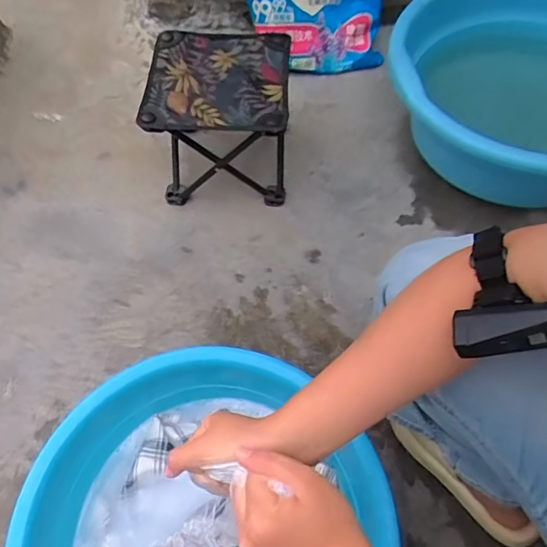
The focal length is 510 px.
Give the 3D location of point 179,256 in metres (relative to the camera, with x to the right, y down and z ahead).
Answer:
(-0.187, -0.033, 1.018)

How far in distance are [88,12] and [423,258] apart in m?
1.43

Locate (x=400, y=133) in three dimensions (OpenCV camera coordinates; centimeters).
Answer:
(29.6, -32.6, 118.9)

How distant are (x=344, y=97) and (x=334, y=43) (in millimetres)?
130

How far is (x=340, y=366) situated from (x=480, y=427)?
17.2 centimetres

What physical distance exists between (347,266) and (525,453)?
21.68 inches

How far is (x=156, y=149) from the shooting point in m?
1.09

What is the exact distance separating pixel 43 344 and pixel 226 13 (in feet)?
3.10

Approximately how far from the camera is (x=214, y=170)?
100.0 centimetres

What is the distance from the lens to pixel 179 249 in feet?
3.36

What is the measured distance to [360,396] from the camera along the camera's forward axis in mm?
415

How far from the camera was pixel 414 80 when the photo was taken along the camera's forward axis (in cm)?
99.5

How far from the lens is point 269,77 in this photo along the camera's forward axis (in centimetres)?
96.9

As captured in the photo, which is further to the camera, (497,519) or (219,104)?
(219,104)

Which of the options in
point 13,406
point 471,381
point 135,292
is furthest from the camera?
point 135,292

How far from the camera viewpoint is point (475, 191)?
3.390ft

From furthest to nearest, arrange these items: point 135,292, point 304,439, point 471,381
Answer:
point 135,292
point 471,381
point 304,439

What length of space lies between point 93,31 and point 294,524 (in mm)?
1325

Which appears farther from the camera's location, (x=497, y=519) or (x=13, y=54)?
(x=13, y=54)

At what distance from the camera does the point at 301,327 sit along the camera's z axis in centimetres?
92.9

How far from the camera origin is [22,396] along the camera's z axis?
2.831ft

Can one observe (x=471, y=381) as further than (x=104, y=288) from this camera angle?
No

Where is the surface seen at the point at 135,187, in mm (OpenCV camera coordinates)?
(-290, -181, 1077)
